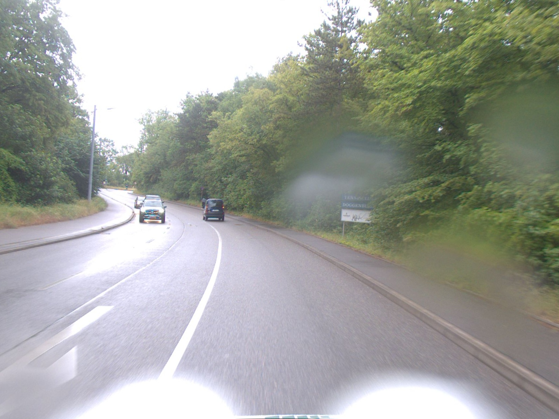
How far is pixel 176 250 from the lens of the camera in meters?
20.0

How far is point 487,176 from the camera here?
12593 millimetres

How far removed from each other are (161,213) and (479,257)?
34224 millimetres

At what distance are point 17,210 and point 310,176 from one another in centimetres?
1596

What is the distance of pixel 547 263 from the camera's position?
31.4 feet

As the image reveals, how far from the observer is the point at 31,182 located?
3280 centimetres

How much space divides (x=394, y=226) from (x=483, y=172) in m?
5.49

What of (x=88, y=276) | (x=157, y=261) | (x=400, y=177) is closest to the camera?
(x=88, y=276)

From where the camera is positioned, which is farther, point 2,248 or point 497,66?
point 2,248

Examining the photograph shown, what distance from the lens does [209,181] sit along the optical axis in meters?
71.0

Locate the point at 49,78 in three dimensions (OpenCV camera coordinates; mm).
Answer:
(-16947, -9230, 41477)

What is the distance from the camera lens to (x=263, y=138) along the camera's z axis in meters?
40.8

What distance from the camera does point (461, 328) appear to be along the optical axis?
6873 mm

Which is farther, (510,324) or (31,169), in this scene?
(31,169)

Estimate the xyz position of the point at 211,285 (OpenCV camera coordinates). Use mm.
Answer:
(-1324, 1424, 11088)

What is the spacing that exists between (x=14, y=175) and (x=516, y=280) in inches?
1150

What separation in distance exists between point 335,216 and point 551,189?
18.7 m

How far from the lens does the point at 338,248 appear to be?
65.9 ft

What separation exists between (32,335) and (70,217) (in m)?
29.3

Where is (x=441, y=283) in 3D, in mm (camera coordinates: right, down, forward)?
(3171, 1382, 11037)

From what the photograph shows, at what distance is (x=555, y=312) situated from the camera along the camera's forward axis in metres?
7.63

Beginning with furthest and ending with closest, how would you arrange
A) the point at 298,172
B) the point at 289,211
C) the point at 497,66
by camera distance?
the point at 298,172 → the point at 289,211 → the point at 497,66

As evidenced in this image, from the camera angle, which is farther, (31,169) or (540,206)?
(31,169)
